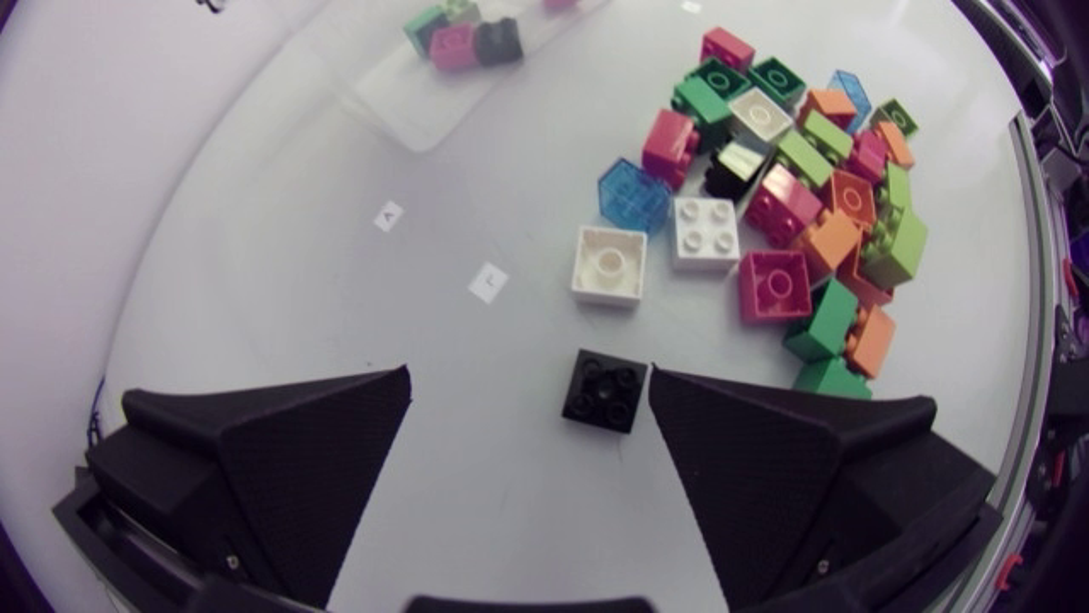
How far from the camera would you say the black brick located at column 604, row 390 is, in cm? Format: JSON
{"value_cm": 16.1}
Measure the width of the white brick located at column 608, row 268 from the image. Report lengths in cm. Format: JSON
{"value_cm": 3.3}
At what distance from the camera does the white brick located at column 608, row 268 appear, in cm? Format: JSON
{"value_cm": 18.1}
